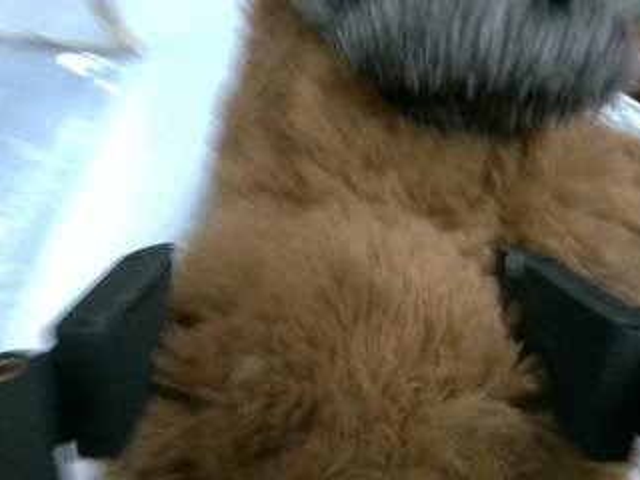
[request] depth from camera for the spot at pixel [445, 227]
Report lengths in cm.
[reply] Estimated at 9.9cm.
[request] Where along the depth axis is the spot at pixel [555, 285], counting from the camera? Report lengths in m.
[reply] Estimated at 0.079m.
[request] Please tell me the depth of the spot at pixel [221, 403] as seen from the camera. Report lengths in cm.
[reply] Maybe 7.7cm.
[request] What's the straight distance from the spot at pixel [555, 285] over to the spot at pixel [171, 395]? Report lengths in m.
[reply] They're about 0.073m apart.
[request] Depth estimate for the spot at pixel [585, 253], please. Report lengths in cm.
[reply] The spot at pixel [585, 253] sits about 9.8cm away.
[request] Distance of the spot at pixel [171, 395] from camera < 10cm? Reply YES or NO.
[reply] YES
